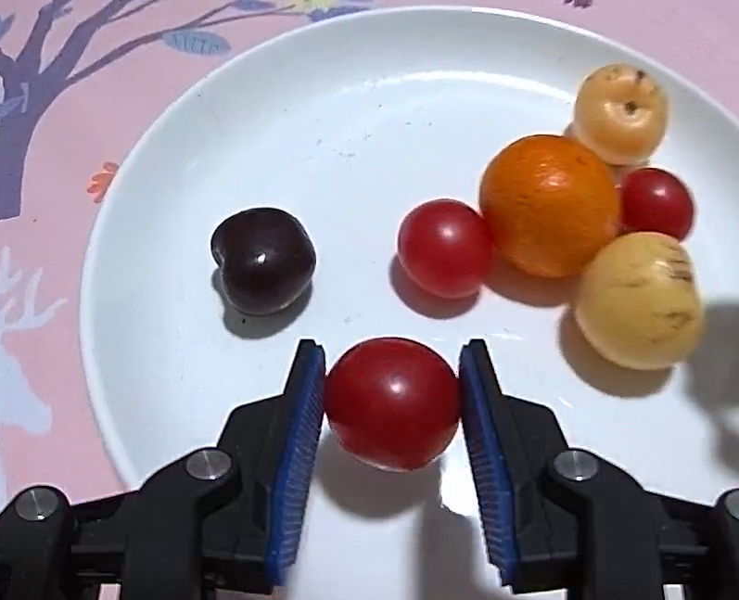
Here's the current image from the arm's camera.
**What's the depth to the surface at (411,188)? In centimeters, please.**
I'd estimate 21 cm.

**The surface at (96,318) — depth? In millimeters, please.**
Looks like 148 mm.

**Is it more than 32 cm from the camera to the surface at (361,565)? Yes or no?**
No

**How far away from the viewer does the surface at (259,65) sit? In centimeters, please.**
It's roughly 21 cm from the lens.

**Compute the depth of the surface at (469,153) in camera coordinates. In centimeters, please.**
Roughly 22 cm.

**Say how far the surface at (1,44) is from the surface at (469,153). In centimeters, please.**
Around 31 cm, point to point.

